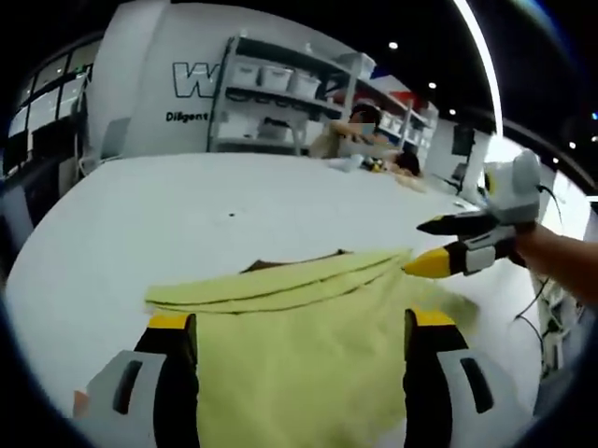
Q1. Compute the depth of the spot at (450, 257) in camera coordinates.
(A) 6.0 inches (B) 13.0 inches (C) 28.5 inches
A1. A

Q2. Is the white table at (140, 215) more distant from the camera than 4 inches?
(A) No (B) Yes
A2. B

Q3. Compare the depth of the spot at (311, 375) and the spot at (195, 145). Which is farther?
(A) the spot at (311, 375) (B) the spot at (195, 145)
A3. B

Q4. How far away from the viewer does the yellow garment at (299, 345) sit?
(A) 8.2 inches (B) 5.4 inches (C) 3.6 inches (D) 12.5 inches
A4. B

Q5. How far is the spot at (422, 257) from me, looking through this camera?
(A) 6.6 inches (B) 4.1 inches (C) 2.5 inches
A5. A

